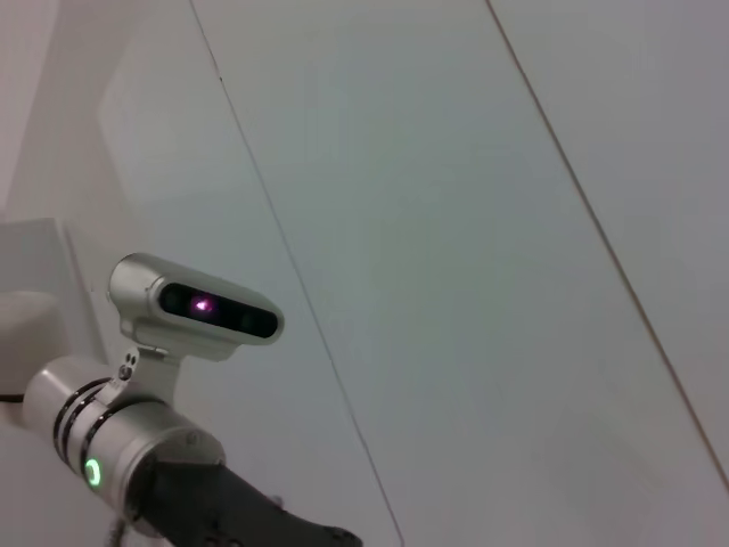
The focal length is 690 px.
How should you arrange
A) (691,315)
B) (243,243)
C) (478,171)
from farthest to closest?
(243,243) → (478,171) → (691,315)

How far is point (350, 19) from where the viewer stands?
67.3cm

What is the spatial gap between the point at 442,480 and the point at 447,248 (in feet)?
0.785

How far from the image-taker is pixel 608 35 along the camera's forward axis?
0.479m

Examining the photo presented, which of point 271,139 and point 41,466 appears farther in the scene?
point 41,466

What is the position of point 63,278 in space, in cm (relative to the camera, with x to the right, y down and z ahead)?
(-65.5, 0.6, 147.7)

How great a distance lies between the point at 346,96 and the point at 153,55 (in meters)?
0.446

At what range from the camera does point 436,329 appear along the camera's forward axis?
2.166 ft

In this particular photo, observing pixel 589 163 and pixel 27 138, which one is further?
pixel 27 138

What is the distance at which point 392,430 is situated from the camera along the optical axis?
0.742 meters

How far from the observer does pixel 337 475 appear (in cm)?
83.7

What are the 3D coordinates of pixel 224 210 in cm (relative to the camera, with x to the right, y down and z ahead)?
(-19.7, -8.8, 92.8)

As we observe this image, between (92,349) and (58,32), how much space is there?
620 millimetres

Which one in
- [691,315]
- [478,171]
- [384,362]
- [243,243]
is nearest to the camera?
[691,315]

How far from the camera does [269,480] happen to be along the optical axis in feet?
3.182

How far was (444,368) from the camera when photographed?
0.662m

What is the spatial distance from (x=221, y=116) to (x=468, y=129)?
41.7 centimetres

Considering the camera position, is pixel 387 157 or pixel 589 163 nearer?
pixel 589 163

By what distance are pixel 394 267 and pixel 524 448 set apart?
8.33 inches

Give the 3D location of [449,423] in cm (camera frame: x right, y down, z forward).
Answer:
(7.5, 14.4, 67.2)

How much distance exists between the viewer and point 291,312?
2.798 feet

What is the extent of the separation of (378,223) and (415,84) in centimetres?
14.3

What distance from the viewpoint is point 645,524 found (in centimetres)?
52.5
